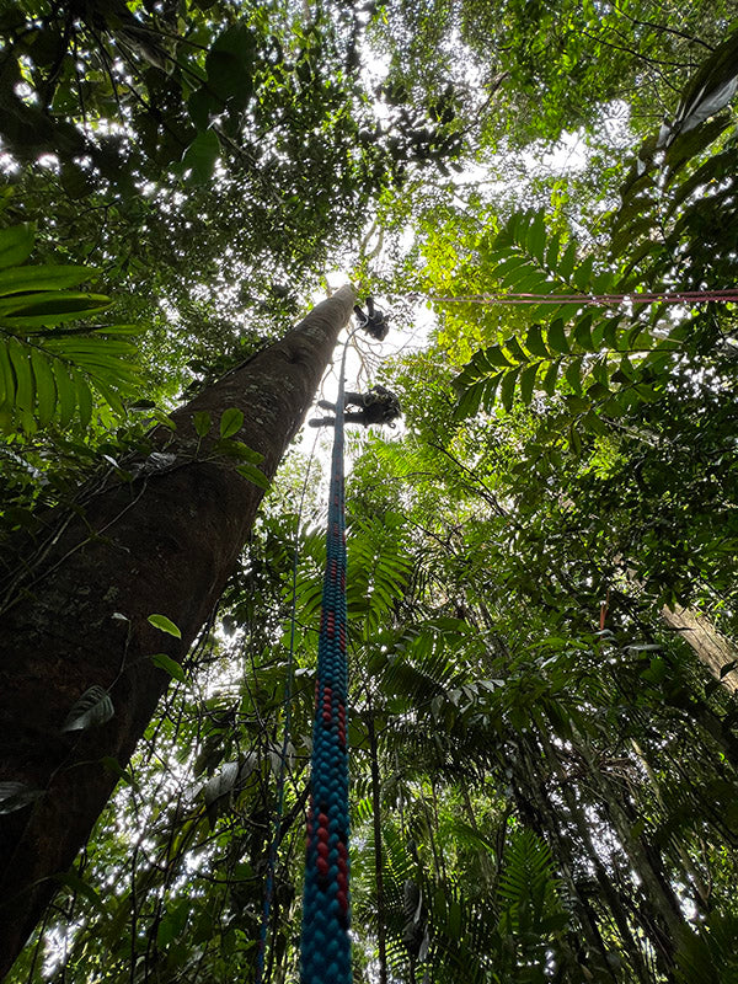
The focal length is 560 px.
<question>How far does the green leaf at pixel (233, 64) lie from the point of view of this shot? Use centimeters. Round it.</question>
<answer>148</answer>
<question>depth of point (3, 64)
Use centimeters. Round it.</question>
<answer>153</answer>
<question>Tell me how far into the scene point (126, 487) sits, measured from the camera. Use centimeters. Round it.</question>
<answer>162</answer>
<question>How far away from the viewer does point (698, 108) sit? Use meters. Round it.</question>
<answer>1.33</answer>
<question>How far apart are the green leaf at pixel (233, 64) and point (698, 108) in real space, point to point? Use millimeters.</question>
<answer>1160</answer>
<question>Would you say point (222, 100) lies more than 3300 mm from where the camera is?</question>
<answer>no</answer>
